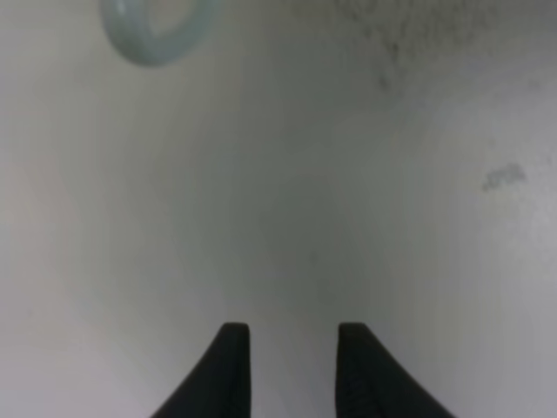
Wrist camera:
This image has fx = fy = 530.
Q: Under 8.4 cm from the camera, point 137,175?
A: nope
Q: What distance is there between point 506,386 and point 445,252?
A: Just about 6.0 cm.
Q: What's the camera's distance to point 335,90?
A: It's about 16.8 cm away.
